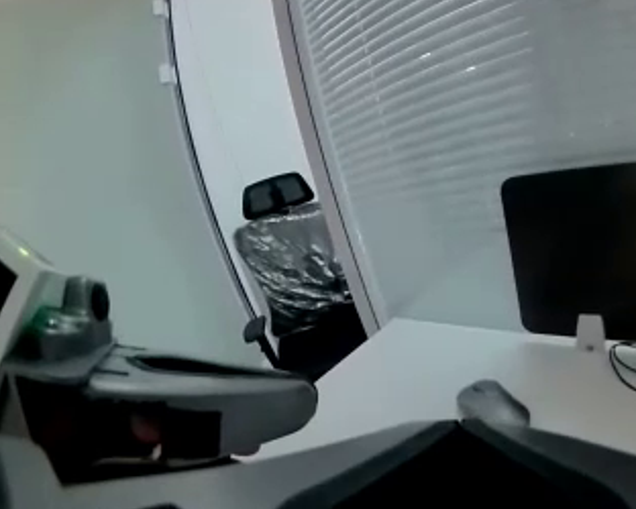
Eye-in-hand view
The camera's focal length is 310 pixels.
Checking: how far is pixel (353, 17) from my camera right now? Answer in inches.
I'd estimate 19.7 in.

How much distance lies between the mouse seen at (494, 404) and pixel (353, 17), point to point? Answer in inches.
26.0 in

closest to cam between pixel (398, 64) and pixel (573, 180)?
Should be pixel (573, 180).

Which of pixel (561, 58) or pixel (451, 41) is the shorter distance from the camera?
Going with pixel (561, 58).

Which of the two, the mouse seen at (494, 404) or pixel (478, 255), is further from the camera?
Pixel (478, 255) is deeper.

